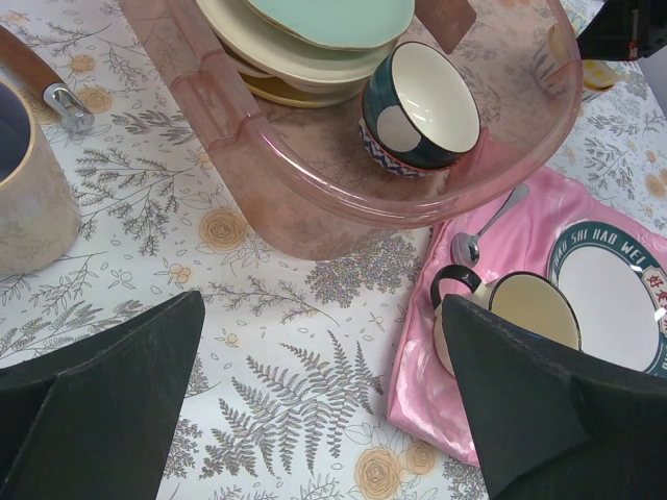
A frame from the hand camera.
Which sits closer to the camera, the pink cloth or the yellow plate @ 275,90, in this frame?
It looks like the pink cloth is nearer.
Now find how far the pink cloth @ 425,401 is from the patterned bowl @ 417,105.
27.7 cm
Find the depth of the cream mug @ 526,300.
Approximately 33.7 cm.
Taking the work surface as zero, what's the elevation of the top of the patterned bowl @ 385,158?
Its top is 5.3 cm up.
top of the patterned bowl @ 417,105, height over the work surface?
It reaches 10.3 cm.
